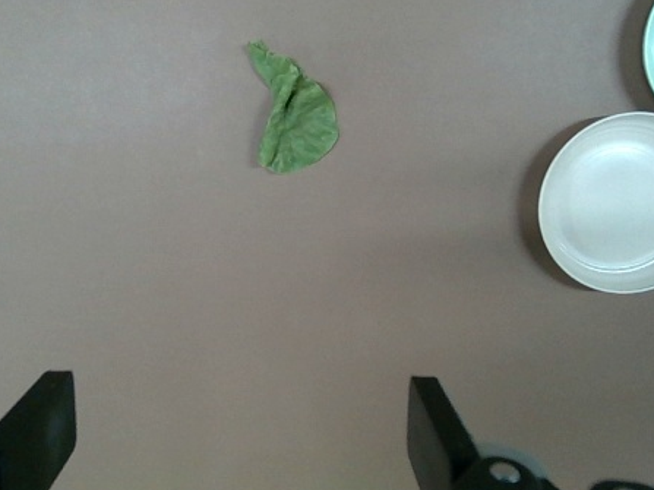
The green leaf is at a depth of 627 mm.
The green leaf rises 19 mm from the tabletop.
